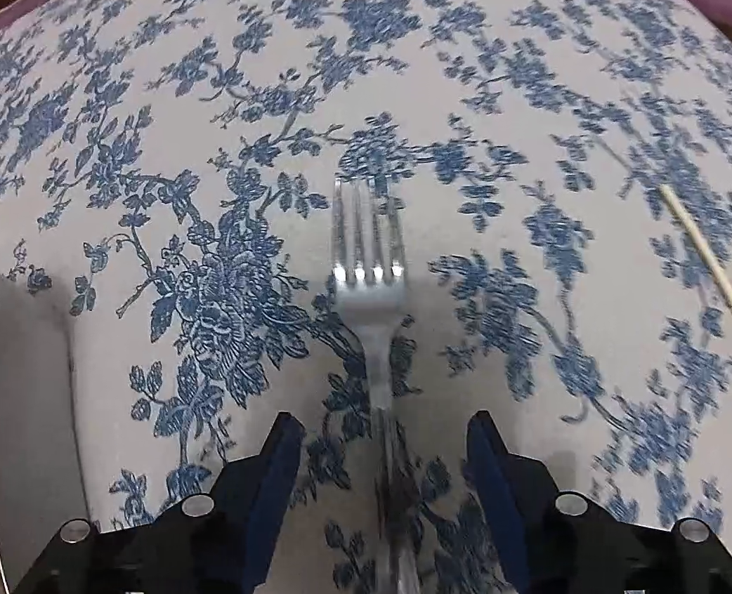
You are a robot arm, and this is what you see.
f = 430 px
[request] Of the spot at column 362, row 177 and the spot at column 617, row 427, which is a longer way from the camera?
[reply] The spot at column 362, row 177 is the more distant one.
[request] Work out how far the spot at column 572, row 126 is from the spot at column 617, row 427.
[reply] Close to 0.150 m.
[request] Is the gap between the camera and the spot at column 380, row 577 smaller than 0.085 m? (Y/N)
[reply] N
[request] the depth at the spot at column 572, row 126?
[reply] Approximately 0.194 m.
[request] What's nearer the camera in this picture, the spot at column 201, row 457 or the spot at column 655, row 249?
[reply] Pretty sure it's the spot at column 201, row 457.
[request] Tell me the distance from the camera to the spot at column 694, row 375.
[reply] 0.144 m.
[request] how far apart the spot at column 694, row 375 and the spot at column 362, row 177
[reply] That's roughly 0.169 m.
